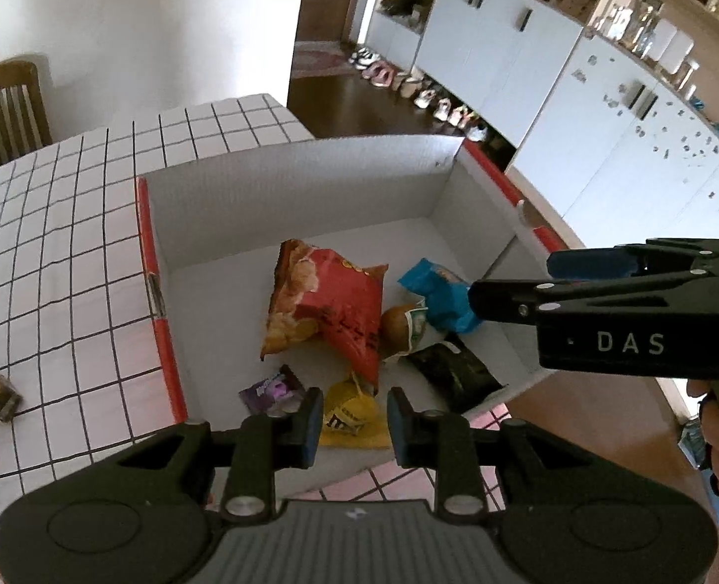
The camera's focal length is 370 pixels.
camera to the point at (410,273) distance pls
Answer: 310 millimeters.
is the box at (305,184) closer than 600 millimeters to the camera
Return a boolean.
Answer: True
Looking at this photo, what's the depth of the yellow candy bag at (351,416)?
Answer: 224 millimeters.
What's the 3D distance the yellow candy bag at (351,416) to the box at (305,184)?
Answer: 180 millimeters.
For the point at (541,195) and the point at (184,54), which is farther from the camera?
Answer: The point at (541,195).
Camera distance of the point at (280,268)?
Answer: 272 millimeters.
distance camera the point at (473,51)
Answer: 1692 millimeters.
